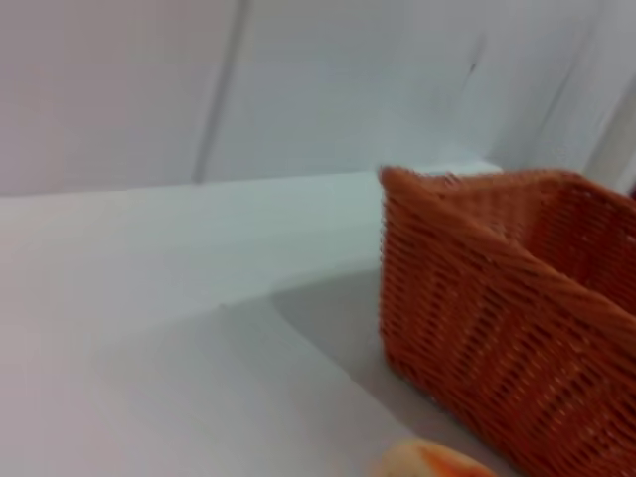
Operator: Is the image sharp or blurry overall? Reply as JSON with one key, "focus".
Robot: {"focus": "blurry"}
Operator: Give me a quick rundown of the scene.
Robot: A reddish-orange woven basket sits on a white surface at the right, with pale panels behind it. Part of a rounded, orange and cream object shows at the bottom edge. The rest of the surface is mostly clear.
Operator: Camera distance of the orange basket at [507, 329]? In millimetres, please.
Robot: 368
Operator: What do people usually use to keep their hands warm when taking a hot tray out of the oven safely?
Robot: Oven mitts
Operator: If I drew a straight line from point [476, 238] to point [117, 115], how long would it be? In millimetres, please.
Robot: 341
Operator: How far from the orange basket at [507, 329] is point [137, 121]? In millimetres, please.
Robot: 373
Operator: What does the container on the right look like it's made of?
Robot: Woven wicker or a wicker-like plastic
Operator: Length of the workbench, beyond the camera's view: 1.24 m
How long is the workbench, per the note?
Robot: The workbench is 1.24 m long.
